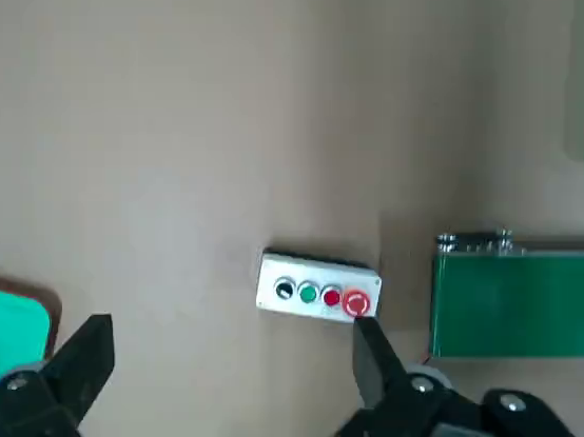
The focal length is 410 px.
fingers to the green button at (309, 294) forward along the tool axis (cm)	39.8
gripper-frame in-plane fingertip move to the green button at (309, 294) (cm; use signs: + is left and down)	(-7.3, 14.6)
